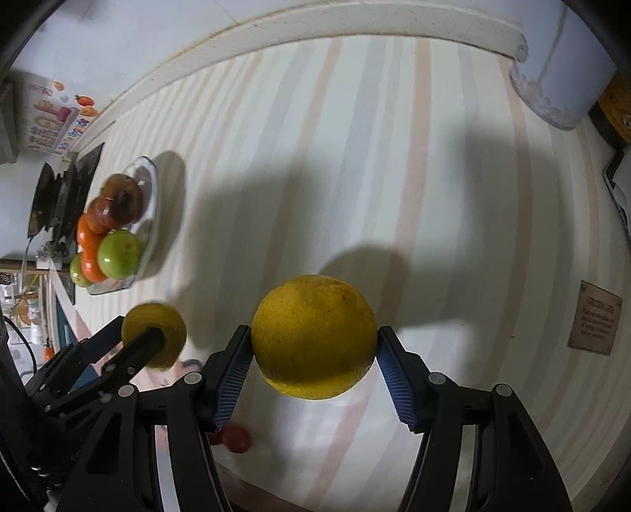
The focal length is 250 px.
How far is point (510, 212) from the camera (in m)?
0.116
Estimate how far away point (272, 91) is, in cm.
18.0
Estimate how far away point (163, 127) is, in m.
0.242
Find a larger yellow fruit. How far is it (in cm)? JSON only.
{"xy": [314, 339], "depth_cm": 8.4}
